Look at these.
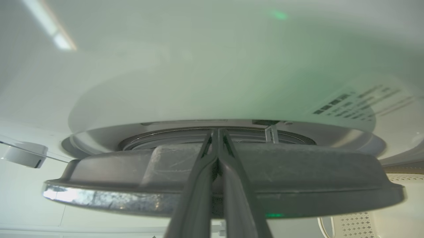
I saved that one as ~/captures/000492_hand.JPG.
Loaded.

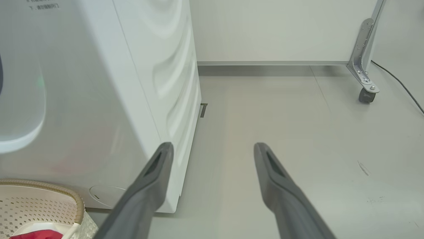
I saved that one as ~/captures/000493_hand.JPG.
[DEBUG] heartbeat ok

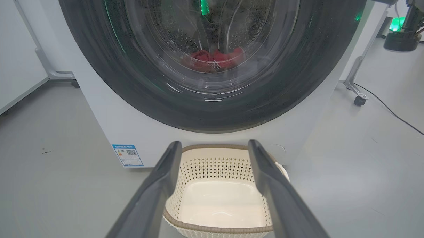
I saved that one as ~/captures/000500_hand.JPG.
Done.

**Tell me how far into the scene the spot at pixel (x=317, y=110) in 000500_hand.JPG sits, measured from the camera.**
43.0 cm.

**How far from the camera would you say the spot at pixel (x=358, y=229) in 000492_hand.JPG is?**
38.5 cm.

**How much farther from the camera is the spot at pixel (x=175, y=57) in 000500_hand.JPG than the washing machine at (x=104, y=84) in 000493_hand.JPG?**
13.2 cm.

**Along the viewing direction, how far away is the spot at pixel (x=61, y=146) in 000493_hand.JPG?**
31.3 cm.

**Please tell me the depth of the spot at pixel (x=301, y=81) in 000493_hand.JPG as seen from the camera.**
91.6 cm.

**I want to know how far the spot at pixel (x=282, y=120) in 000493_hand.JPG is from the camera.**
72.2 cm.

